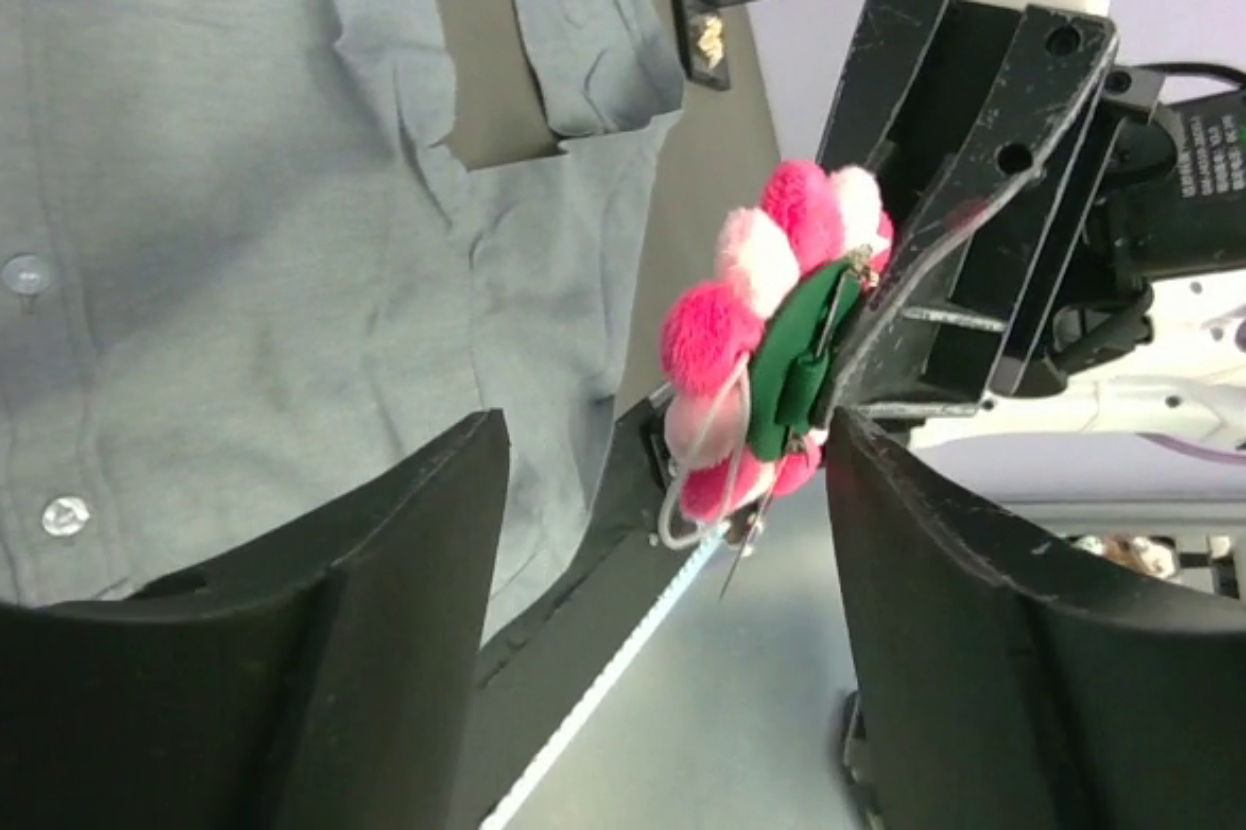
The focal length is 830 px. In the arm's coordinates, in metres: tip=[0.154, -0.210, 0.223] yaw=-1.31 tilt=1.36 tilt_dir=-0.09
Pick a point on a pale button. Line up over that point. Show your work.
Pale button: pixel (66, 516)
Going straight down, the gripper lands at: (661, 428)
Offset right in the picture ≈ -0.006 m
Offset up in the picture ≈ -0.010 m
Picture right, in the arm's axes = (cos(yaw), sin(yaw)) = (cos(-1.31), sin(-1.31)) = (0.258, -0.966)
Picture up, in the arm's axes = (-sin(yaw), cos(yaw)) = (0.966, 0.258)
Move = offset right * picture right + offset up * picture up = -0.006 * (0.258, -0.966) + (-0.010) * (0.966, 0.258) = (-0.011, 0.003) m
Target = tip + move = (0.154, -0.210) + (-0.011, 0.003) = (0.143, -0.207) m
Distance to move = sqrt((-0.011)^2 + 0.003^2) = 0.011 m
Lined up already (within 0.02 m)? 0.011 < 0.02, so yes
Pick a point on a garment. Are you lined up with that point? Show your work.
Garment: pixel (247, 283)
Going straight down, the gripper lands at: (661, 428)
Offset right in the picture ≈ 0.029 m, ignoring height (the point only appears left of the landing spot because of the viewpoint)
Offset up in the picture ≈ 0.072 m
Picture right, in the arm's axes = (cos(yaw), sin(yaw)) = (cos(-1.31), sin(-1.31)) = (0.258, -0.966)
Picture up, in the arm's axes = (-sin(yaw), cos(yaw)) = (0.966, 0.258)
Move = offset right * picture right + offset up * picture up = 0.029 * (0.258, -0.966) + 0.072 * (0.966, 0.258) = (0.077, -0.009) m
Target = tip + move = (0.154, -0.210) + (0.077, -0.009) = (0.231, -0.219) m
Distance to move = sqrt(0.077^2 + (-0.009)^2) = 0.078 m
Lined up (within 0.02 m)? 0.078 >= 0.02, so no
